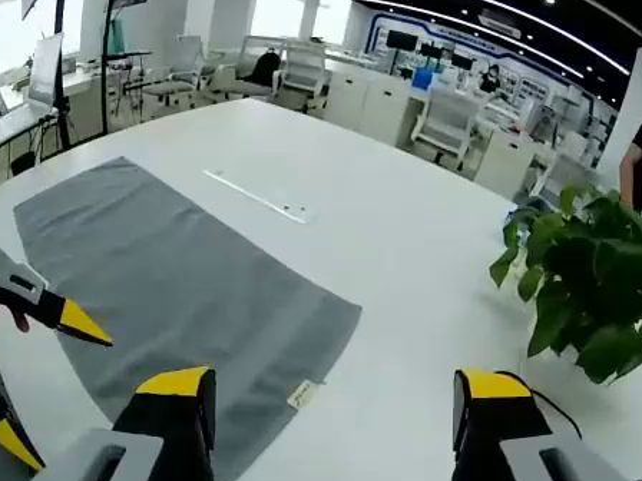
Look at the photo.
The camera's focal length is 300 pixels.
How far is the surface at column 526, row 175 located from the surface at column 165, row 405?
Options: 25382 millimetres | 2785 millimetres | 5818 millimetres | 12152 millimetres
2785 millimetres
how far is it the surface at column 265, row 440 to the surface at column 187, row 17
Options: 5168 millimetres | 1489 millimetres | 2255 millimetres | 3414 millimetres
5168 millimetres
Does the surface at column 265, row 440 or the surface at column 366, row 398 sit farther from the camera?
Options: the surface at column 265, row 440 | the surface at column 366, row 398
the surface at column 366, row 398
